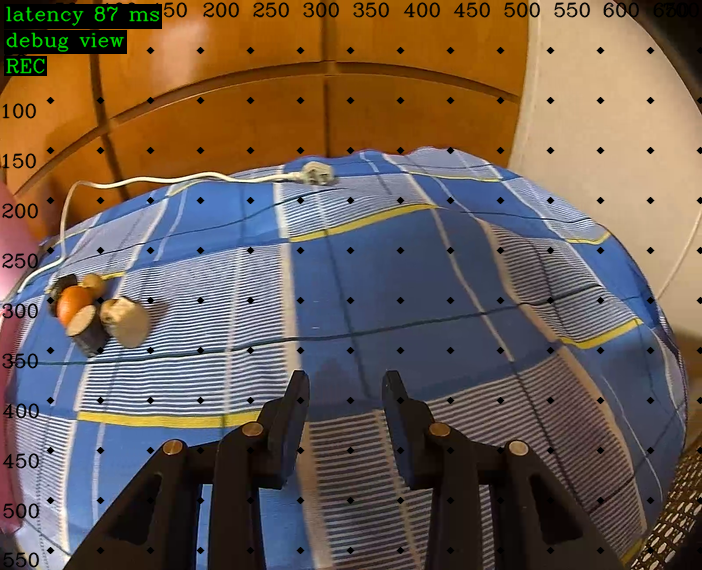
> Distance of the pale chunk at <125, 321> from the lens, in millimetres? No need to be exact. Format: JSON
{"value_mm": 137}
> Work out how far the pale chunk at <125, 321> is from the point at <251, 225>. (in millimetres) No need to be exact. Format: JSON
{"value_mm": 152}
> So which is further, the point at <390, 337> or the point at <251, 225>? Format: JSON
{"value": "point at <251, 225>"}
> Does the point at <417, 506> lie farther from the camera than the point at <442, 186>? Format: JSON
{"value": false}
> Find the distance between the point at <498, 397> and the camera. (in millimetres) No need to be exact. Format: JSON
{"value_mm": 131}
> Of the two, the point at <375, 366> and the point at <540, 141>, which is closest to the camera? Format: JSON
{"value": "point at <375, 366>"}
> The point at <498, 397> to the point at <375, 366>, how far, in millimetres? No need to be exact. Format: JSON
{"value_mm": 76}
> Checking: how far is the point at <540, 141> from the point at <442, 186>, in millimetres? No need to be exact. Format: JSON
{"value_mm": 307}
